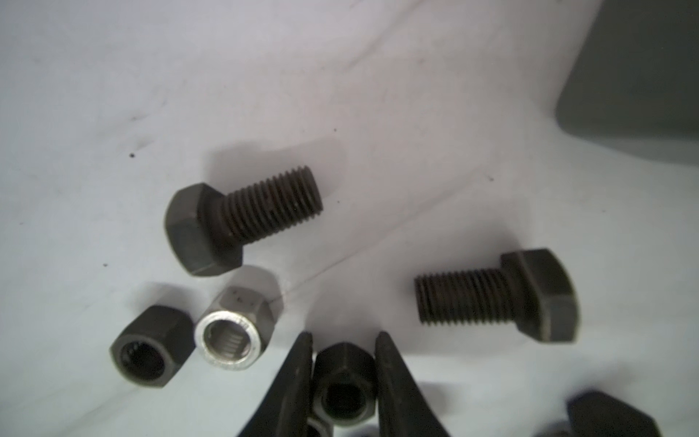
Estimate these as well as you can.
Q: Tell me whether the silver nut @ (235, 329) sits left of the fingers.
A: Yes.
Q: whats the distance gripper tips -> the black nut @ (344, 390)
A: approx 0.5 in
